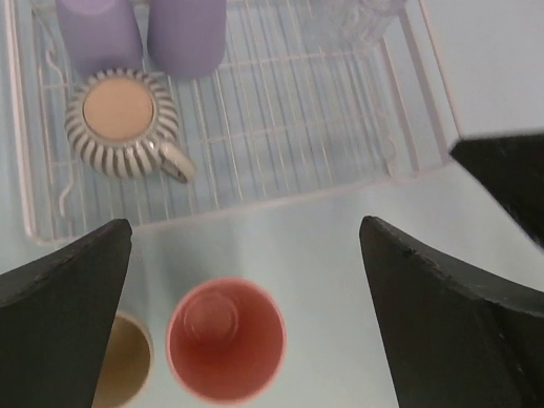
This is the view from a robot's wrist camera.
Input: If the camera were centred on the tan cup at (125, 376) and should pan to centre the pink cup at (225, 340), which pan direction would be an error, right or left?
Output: Left
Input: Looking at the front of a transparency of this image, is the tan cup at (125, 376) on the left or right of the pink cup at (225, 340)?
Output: Left
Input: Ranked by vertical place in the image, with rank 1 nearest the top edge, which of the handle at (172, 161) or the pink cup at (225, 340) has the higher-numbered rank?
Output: The pink cup
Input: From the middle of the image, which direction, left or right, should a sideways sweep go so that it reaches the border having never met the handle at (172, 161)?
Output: Right
